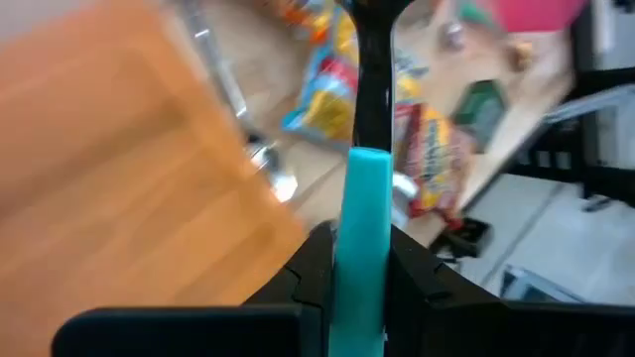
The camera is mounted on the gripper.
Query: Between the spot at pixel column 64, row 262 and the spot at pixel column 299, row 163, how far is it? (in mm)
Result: Straight line: 193 millimetres.
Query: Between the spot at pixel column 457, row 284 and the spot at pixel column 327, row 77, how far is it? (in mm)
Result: Straight line: 228 millimetres.
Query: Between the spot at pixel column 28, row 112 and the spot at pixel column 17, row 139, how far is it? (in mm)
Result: Straight line: 18 millimetres.
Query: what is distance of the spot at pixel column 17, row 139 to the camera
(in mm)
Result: 194 millimetres.
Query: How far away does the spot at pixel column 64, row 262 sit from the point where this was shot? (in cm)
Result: The spot at pixel column 64, row 262 sits about 21.8 centimetres away.
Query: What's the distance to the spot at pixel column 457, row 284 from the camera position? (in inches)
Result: It's 2.6 inches away.
